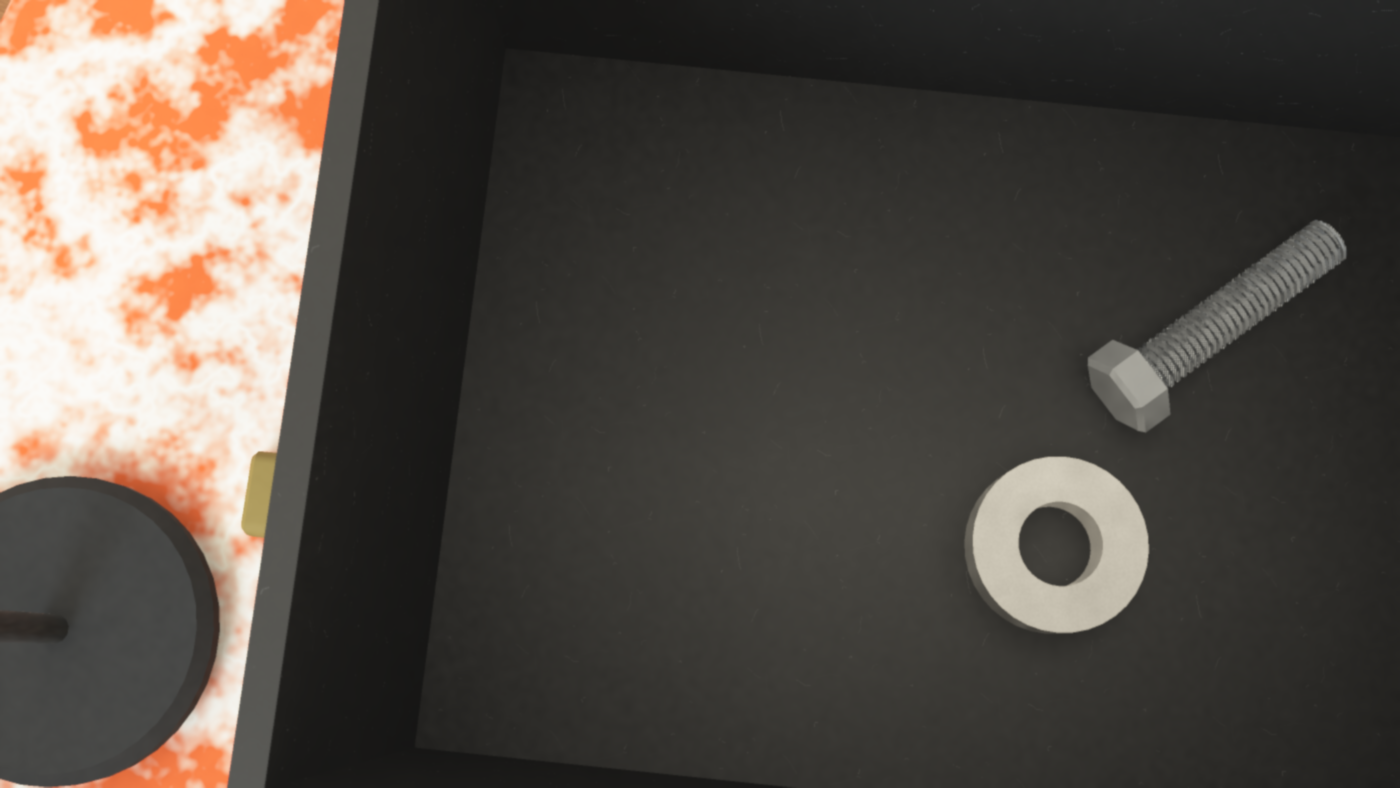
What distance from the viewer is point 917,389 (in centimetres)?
63.3

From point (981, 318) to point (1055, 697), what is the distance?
0.150 meters

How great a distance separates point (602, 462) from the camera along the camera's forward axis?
0.628 metres

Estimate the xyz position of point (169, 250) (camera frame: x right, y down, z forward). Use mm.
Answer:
(-213, -58, 645)

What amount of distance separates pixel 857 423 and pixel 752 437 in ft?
0.137

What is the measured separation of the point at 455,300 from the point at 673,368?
0.301 ft

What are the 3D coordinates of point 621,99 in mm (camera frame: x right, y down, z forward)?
(-32, -120, 653)

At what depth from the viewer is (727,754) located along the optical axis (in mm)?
609

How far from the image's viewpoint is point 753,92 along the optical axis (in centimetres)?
65.4

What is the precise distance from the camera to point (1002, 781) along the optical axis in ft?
1.994

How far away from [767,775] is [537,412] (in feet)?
0.544

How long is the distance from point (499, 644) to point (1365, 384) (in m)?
0.355

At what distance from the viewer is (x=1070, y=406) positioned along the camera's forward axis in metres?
0.632

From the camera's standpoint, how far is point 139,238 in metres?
0.646

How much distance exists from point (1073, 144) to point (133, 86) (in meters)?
0.385

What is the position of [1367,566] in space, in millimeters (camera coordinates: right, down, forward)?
(259, 67, 622)

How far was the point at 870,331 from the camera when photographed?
0.637 meters

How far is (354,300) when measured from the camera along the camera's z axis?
43.8cm

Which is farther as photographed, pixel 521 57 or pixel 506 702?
pixel 521 57
